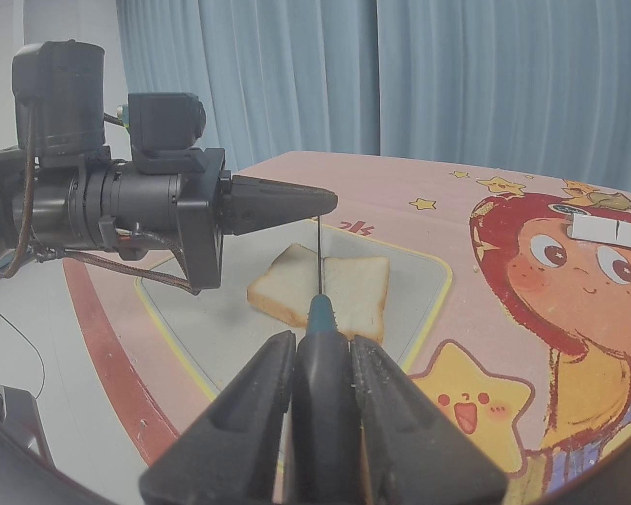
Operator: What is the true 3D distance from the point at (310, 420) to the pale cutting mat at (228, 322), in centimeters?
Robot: Approx. 13.2 centimeters.
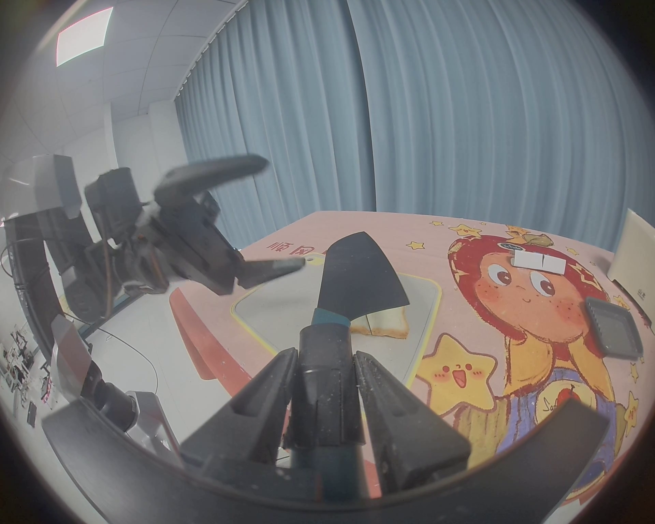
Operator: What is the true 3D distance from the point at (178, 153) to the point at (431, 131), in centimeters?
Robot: Approx. 330.4 centimeters.
